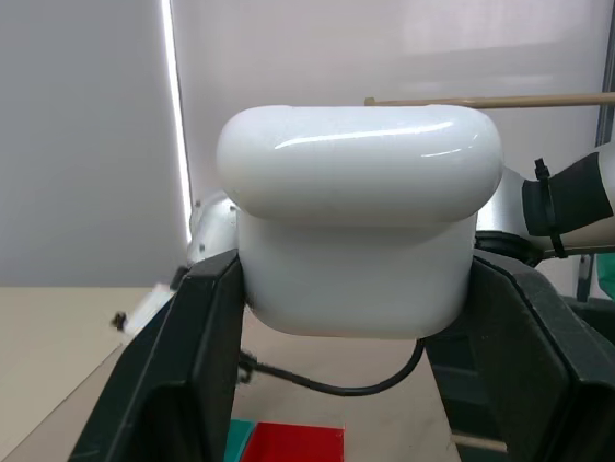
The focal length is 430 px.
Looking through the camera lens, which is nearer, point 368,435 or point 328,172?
point 328,172

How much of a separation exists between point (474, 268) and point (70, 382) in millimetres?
481

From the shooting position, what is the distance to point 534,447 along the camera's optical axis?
6.5 cm

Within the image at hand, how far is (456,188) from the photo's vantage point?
0.238ft

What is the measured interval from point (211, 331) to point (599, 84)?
1.041 meters

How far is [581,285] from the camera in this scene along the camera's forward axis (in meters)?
0.903

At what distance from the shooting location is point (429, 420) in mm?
353

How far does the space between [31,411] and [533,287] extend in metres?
0.476

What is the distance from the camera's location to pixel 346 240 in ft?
0.284

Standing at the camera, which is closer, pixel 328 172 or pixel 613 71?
pixel 328 172

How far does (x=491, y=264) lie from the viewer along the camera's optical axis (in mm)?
86

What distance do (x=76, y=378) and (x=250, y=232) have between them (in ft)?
1.524

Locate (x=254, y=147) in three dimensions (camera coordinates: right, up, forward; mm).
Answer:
(-9, 14, 75)

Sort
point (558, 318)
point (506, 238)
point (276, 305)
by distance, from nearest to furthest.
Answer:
1. point (558, 318)
2. point (276, 305)
3. point (506, 238)

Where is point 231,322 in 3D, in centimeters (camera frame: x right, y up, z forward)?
(-1.5, -1.8, 8.3)

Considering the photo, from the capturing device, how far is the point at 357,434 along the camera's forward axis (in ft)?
1.130

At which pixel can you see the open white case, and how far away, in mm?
(358, 234), 86 mm

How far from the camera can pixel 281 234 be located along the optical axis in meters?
0.087
